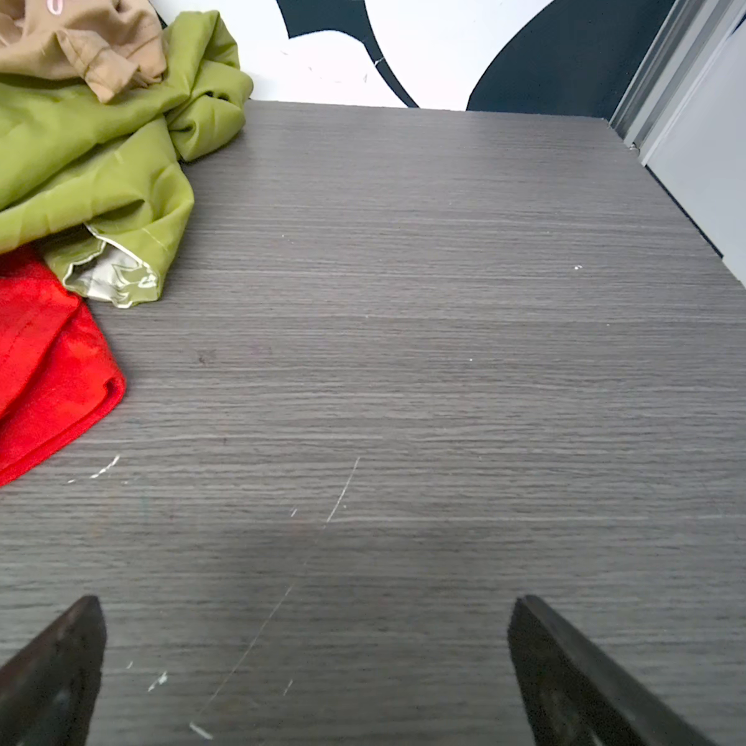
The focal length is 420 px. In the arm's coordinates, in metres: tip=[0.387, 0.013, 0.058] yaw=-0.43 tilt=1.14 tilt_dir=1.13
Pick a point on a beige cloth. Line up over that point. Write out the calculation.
Beige cloth: pixel (54, 40)
Going straight down, the gripper lands at: (307, 648)
Error right in the image ≈ -0.122 m
Error up in the image ≈ 0.228 m
Image right, in the arm's axes = (cos(yaw), sin(yaw)) = (cos(-0.43), sin(-0.43)) = (0.909, -0.417)
Image up, in the arm's axes = (-sin(yaw), cos(yaw)) = (0.417, 0.909)
Move = error right × image right + error up × image up = -0.122 × (0.909, -0.417) + 0.228 × (0.417, 0.909) = (-0.016, 0.258) m
New position = tip + move = (0.387, 0.013) + (-0.016, 0.258) = (0.371, 0.271) m
Length of the move = √((-0.016)² + 0.258²) = 0.258 m
Lined up already (within 0.02 m)? 0.258 ≥ 0.02, so no
